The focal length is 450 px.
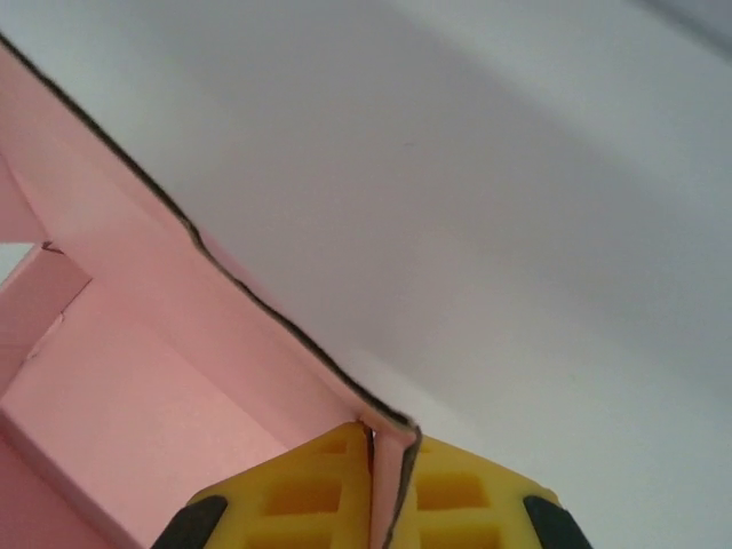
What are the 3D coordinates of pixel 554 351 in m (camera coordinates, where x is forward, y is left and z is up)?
(0.243, -0.102, -0.042)

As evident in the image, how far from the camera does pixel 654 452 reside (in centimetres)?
23.6

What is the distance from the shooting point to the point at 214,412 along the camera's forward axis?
0.725ft

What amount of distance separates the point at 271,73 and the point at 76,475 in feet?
0.772

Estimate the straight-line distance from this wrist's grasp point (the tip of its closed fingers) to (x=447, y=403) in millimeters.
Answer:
150

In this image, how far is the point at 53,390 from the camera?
21.8 cm

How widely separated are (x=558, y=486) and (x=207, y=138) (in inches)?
10.54

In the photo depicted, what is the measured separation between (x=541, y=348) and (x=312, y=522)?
0.692ft

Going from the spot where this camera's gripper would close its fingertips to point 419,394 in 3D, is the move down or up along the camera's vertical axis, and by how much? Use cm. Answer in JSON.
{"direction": "down", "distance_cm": 2.7}

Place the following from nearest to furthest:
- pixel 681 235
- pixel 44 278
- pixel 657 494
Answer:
pixel 44 278 < pixel 657 494 < pixel 681 235

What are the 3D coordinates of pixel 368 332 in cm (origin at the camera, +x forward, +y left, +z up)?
(23.9, 0.0, -3.1)

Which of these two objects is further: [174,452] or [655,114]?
[655,114]

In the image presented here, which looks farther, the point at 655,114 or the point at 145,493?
the point at 655,114

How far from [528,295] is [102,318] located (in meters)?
0.227

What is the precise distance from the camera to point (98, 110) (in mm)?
252

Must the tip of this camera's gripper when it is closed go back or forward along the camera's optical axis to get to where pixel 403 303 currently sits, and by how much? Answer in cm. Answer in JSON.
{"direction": "forward", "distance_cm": 14.9}

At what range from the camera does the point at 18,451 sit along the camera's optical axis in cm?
21.1

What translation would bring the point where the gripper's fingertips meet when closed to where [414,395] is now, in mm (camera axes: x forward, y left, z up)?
(140, -23, -28)

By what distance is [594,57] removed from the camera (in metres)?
0.279

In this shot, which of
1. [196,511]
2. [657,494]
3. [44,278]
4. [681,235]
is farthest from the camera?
[681,235]

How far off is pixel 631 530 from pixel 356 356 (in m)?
0.168

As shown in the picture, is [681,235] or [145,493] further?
[681,235]

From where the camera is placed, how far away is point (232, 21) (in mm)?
267

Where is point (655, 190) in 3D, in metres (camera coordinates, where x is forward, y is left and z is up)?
(0.265, -0.172, 0.050)

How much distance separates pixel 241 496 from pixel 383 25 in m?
0.281

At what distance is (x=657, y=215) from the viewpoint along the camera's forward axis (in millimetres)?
262

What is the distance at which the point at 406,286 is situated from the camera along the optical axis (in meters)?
0.245
